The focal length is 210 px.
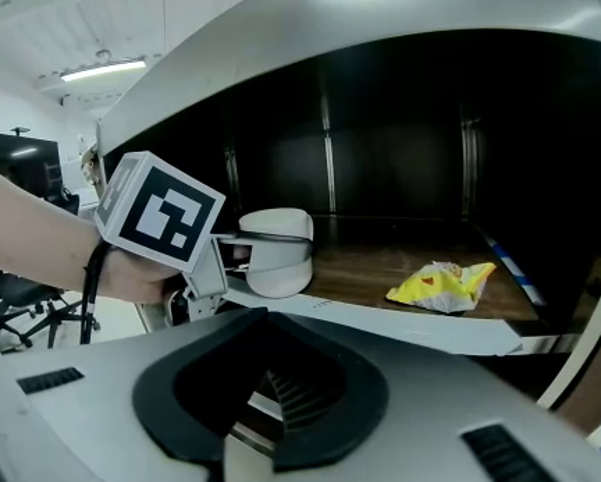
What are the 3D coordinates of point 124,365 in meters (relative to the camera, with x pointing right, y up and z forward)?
(-0.055, -0.044, 0.051)

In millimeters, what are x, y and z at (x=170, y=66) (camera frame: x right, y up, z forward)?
(-139, 189, 154)

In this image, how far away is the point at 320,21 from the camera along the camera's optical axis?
97 millimetres

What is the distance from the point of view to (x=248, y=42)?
0.389ft

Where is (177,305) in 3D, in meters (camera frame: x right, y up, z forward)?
(-0.108, -0.061, 0.169)

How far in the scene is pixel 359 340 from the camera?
0.277 ft

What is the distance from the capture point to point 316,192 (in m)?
0.614

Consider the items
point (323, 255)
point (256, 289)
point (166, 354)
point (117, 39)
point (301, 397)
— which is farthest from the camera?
point (117, 39)

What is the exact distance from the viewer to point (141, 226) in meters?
0.109

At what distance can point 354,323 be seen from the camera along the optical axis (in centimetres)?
21.5

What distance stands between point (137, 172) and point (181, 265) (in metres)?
0.069

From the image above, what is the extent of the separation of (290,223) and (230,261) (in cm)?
7.7

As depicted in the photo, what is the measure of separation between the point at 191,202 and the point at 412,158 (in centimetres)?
52.9

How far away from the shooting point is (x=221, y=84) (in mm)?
142

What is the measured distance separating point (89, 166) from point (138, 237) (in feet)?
1.865

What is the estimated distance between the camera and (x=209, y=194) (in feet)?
0.443

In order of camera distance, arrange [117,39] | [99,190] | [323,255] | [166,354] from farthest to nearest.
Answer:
1. [117,39]
2. [99,190]
3. [323,255]
4. [166,354]

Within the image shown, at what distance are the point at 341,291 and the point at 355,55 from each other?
23.7 centimetres

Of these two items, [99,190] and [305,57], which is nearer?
[305,57]

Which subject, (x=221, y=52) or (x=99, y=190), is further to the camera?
(x=99, y=190)

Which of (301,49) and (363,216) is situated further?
(363,216)

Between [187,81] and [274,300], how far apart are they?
0.870 feet

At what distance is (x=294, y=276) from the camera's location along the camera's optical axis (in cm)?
24.5
